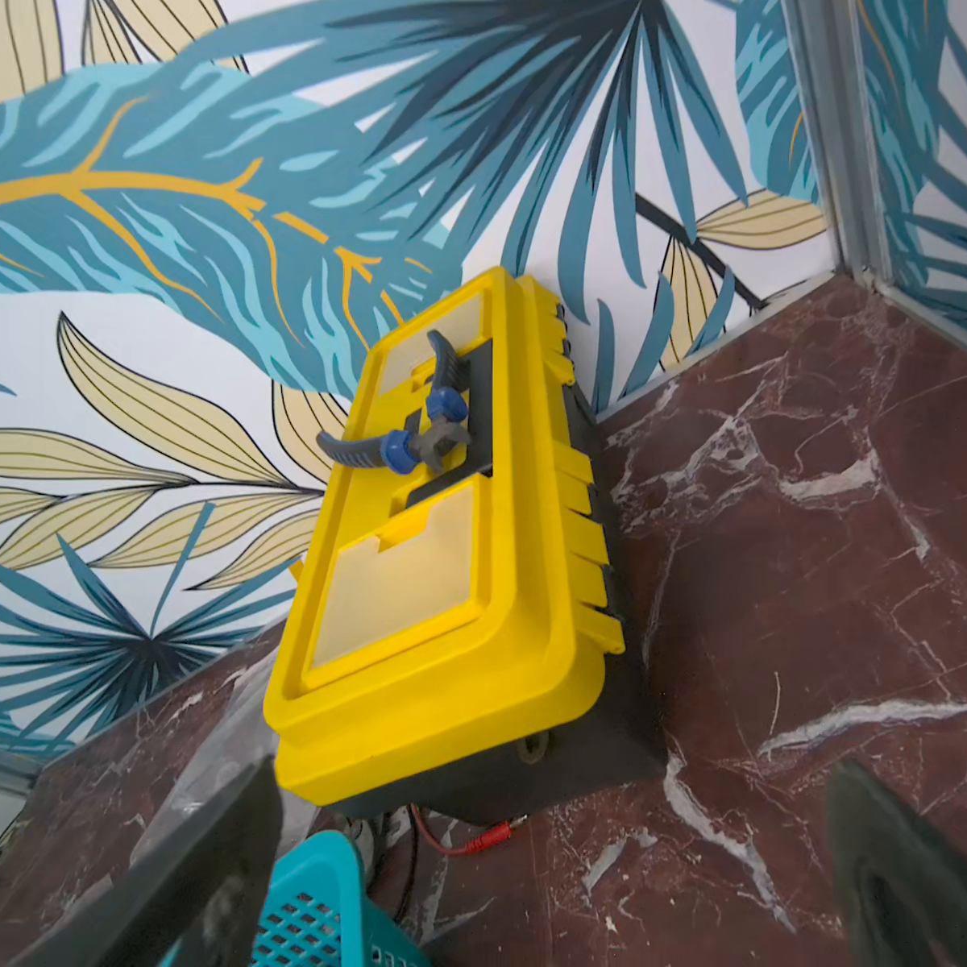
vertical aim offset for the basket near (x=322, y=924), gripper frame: down by 10.4 inches
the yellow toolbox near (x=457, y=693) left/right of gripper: left
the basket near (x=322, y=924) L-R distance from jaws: left by 5.1 inches
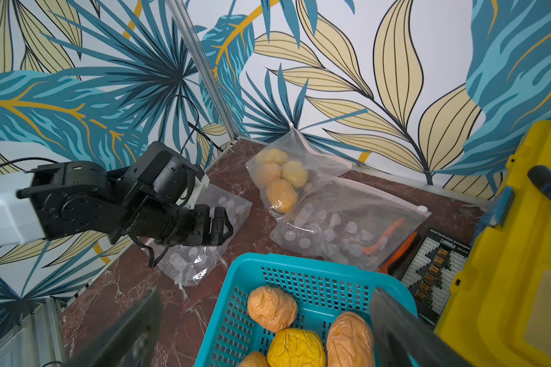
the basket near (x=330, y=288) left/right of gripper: right
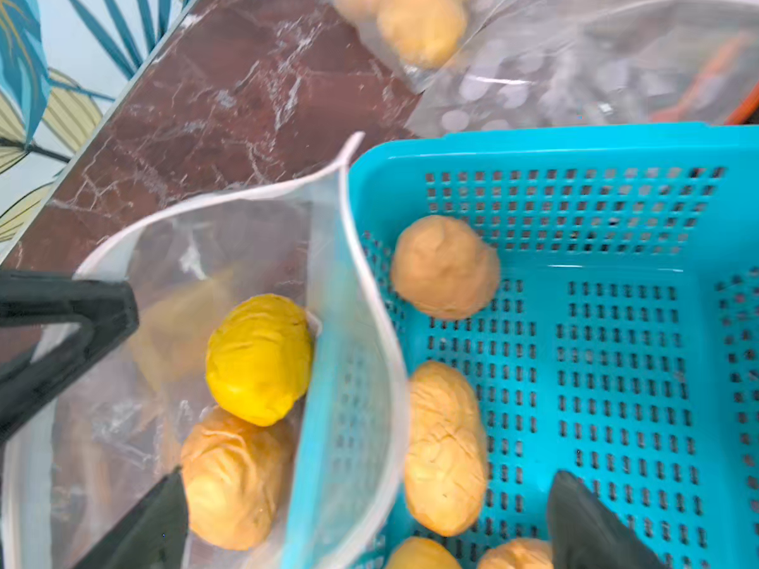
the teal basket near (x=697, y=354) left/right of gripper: right
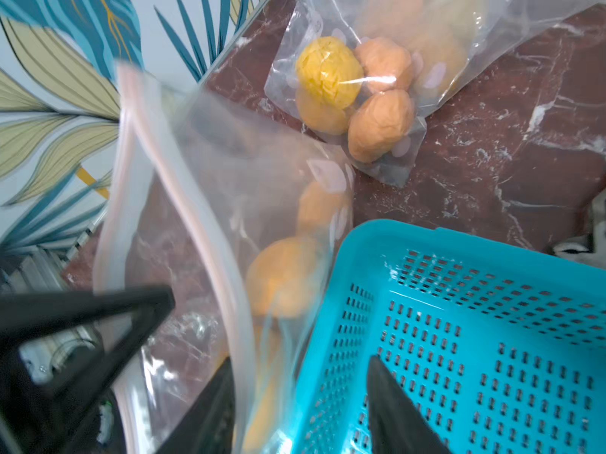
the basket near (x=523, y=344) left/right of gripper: right
